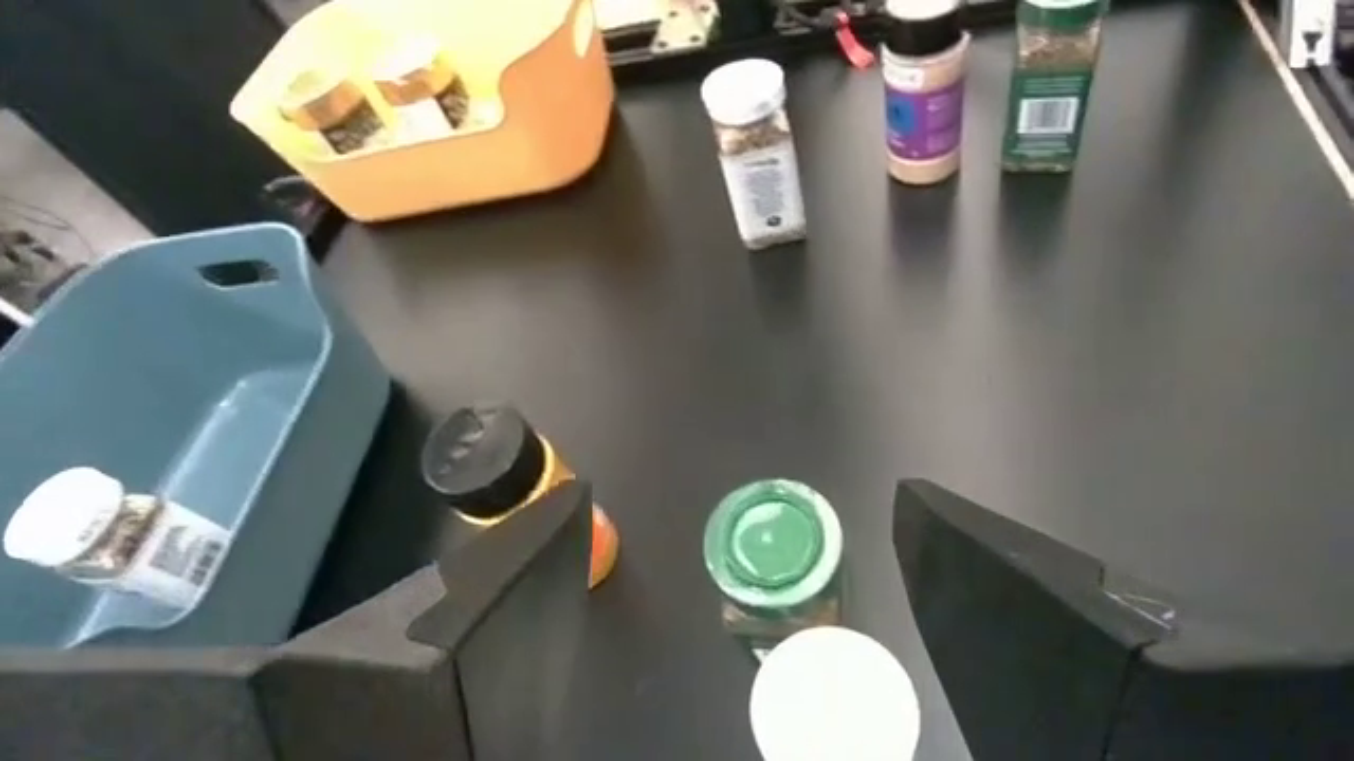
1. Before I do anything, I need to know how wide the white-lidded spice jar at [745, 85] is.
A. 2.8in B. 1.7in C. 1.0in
B.
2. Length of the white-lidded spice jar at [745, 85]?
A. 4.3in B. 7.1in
A.
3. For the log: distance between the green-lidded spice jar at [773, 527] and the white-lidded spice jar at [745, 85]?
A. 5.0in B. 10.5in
B.
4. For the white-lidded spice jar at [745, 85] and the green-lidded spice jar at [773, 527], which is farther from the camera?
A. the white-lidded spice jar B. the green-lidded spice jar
A.
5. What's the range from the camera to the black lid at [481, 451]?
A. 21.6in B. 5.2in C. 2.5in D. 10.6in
D.
